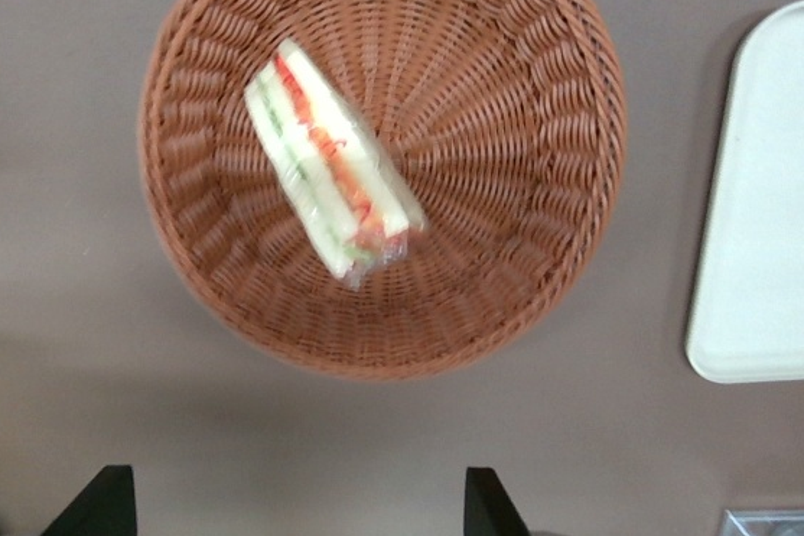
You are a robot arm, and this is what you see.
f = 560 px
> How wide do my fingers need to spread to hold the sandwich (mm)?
57 millimetres
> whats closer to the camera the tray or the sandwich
the sandwich
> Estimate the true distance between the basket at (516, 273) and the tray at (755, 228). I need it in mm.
180 millimetres
